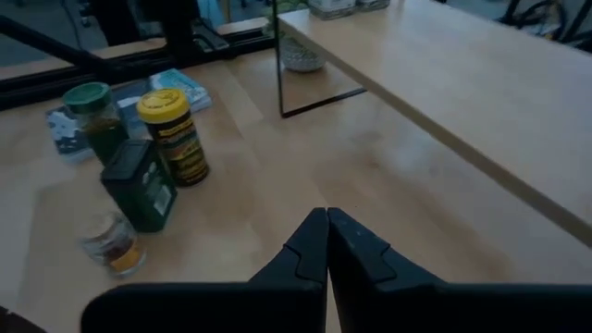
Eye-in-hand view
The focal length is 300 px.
The yellow-lidded jar at pixel (163,105) less wide than 10 cm? Reply YES or NO. YES
what length is the yellow-lidded jar at pixel (163,105) 11.2 cm
Calculate the distance from the yellow-lidded jar at pixel (163,105) to the green-lidded jar at pixel (89,102). 8.2 cm
What's the depth of the yellow-lidded jar at pixel (163,105) in this frame? 29.2 cm
How far away from the viewer does the green-lidded jar at pixel (89,102) sit? 30.2 cm
